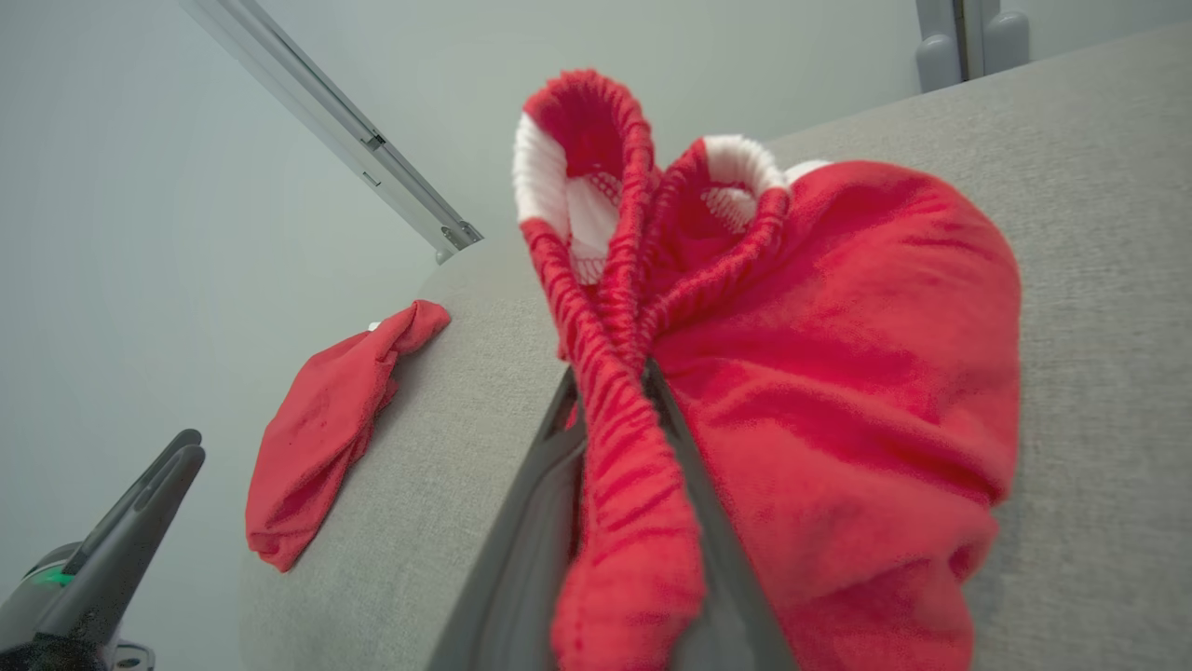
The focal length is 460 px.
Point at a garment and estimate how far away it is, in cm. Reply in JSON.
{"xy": [341, 390], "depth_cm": 38.9}
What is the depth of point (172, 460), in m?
0.236
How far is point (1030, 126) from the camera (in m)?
0.236
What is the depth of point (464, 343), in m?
0.413
